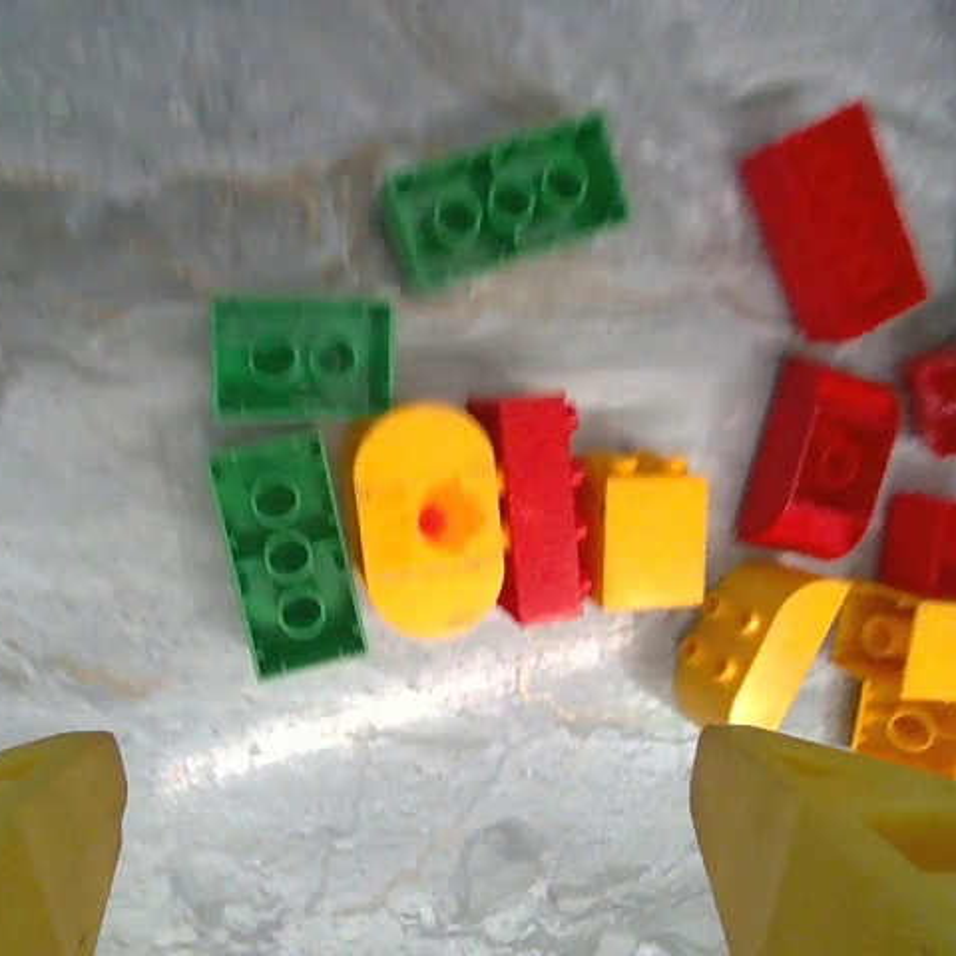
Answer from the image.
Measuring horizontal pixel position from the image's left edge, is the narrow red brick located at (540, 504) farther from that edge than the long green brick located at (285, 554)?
yes

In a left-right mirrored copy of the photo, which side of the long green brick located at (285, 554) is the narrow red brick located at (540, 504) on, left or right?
left

